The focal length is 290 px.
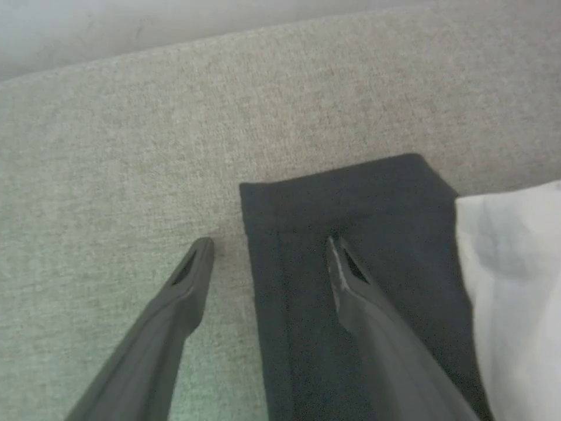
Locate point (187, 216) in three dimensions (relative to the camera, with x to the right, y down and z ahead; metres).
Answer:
(-0.034, 0.002, 0.106)

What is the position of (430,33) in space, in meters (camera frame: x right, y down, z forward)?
(0.068, -0.081, 0.126)

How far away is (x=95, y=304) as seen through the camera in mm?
100

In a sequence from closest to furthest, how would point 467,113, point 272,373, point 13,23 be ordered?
point 272,373 < point 467,113 < point 13,23

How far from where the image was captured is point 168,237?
10.4cm

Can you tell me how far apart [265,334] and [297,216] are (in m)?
0.042

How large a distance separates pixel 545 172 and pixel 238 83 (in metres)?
0.128

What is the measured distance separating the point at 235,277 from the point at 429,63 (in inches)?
4.76

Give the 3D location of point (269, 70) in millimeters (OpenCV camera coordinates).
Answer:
(-5, -60, 121)

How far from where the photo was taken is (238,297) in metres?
0.100

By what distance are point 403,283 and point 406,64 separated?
0.092 m

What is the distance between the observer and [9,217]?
0.107 meters

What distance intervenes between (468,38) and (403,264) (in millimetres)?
108

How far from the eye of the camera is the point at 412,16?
13.0cm

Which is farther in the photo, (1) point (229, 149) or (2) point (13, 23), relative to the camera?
(2) point (13, 23)

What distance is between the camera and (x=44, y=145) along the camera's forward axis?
0.371 ft

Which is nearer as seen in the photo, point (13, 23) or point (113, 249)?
point (113, 249)

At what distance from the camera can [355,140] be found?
11.5 centimetres

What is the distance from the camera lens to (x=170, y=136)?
11.3 cm

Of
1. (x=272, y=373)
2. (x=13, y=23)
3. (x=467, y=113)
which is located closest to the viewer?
(x=272, y=373)

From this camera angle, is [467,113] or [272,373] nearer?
[272,373]

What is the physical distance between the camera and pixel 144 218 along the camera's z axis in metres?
0.106
